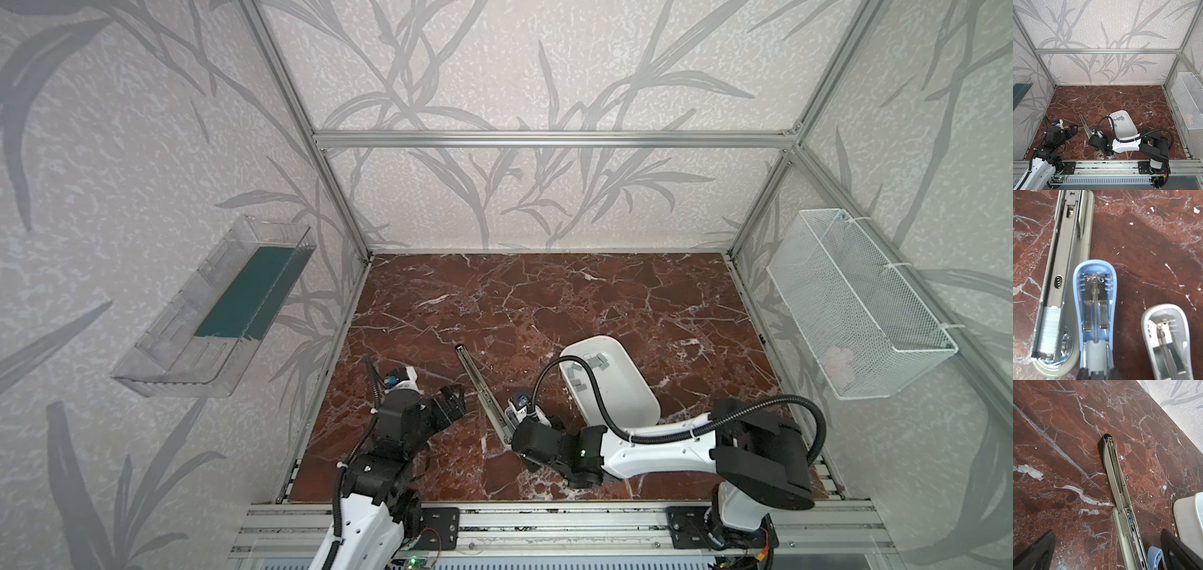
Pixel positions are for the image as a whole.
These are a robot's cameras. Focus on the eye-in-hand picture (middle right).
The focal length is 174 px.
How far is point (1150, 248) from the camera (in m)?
0.158
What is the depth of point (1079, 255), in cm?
14.7
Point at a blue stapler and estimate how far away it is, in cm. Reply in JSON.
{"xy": [1095, 308], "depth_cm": 11.9}
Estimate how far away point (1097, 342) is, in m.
0.119
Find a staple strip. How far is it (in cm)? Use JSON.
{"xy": [1048, 330], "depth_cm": 11.2}
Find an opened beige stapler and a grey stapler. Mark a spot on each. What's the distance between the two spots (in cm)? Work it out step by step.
Opened beige stapler: at (1069, 228), depth ≈ 13.5 cm
Grey stapler: at (1168, 348), depth ≈ 11.6 cm
Offset in the image plane ≈ 10.5 cm
Depth offset = 13.5 − 11.6 = 1.9 cm
Straight-line distance = √(offset in the image plane² + depth offset²) = √(10.5² + 1.9²) = 10.7 cm
